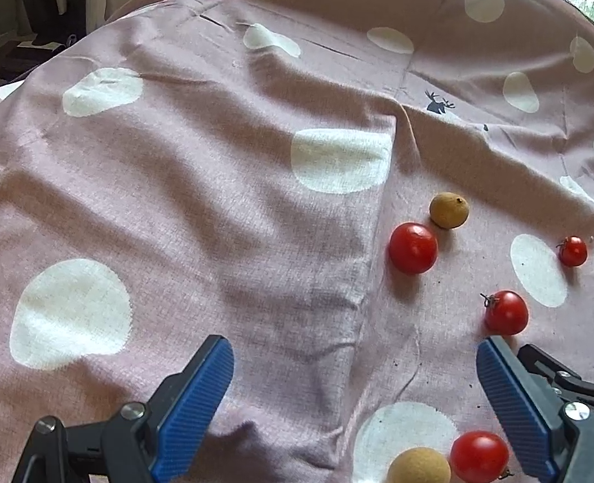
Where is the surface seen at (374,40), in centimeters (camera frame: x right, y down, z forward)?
(9.1, -26.3, 39.0)

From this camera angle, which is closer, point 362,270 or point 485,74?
point 362,270

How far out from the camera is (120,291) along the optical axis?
153 mm

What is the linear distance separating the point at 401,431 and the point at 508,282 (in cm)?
13.8

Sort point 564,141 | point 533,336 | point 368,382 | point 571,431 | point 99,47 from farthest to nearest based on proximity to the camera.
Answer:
1. point 564,141
2. point 99,47
3. point 533,336
4. point 368,382
5. point 571,431

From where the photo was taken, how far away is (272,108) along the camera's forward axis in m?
0.239

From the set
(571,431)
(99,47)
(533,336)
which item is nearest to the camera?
(571,431)

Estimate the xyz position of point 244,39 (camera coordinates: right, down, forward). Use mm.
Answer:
(-61, -202, 306)

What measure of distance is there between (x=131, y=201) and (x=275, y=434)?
14.5 centimetres

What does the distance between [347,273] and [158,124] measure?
0.161m

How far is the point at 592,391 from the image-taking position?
0.360ft

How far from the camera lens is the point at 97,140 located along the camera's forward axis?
0.647 ft

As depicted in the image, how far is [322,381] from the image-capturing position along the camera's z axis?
12.5cm

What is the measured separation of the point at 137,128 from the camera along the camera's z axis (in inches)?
8.11

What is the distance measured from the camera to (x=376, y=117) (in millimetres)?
233

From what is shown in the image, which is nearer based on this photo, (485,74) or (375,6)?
(485,74)

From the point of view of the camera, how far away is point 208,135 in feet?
0.728

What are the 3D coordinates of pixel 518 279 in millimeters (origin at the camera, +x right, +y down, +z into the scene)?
(162, 28, 216)

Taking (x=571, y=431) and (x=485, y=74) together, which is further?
(x=485, y=74)

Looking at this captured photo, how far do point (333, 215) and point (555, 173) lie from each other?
0.329m

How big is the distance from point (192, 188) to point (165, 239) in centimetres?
3.3

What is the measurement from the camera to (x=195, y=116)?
227 millimetres

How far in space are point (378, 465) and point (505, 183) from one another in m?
0.243
